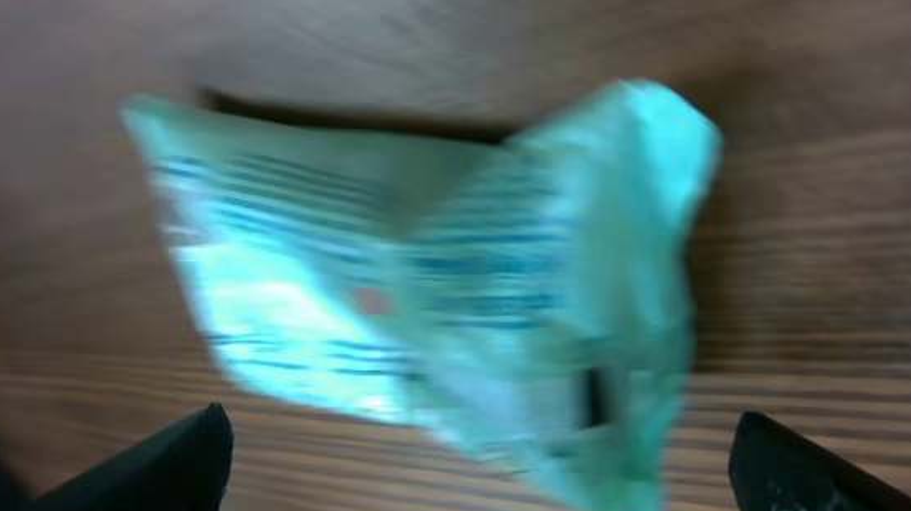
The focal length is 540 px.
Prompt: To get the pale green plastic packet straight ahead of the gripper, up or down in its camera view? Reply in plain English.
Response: Direction: up.

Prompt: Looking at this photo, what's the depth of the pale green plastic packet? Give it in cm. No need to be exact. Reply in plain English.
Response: Depth: 9 cm.

